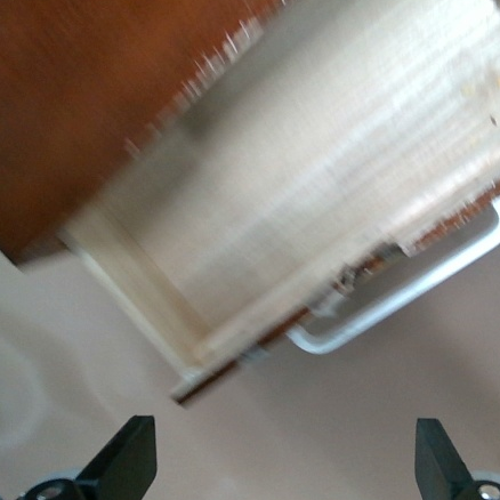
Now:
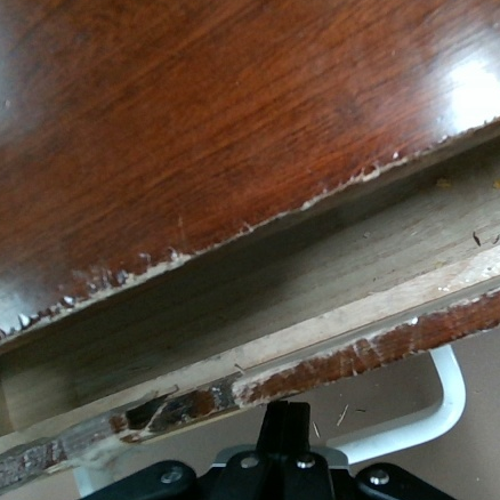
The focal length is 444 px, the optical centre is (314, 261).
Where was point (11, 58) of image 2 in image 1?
out of view
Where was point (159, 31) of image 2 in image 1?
out of view
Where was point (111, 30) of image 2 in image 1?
out of view
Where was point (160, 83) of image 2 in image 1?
out of view
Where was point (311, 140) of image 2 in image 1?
out of view
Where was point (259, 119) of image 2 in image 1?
out of view
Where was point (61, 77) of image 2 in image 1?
out of view
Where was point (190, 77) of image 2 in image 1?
out of view
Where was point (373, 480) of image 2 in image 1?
on the gripper
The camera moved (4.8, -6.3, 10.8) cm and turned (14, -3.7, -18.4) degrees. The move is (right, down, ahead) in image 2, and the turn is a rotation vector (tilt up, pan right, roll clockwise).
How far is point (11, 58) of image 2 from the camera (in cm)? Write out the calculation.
In image 1: out of view, so can't triangulate
Depth by eye ≈ 13.5 cm
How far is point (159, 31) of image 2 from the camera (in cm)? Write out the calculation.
In image 1: out of view, so can't triangulate
Depth by eye ≈ 12.0 cm
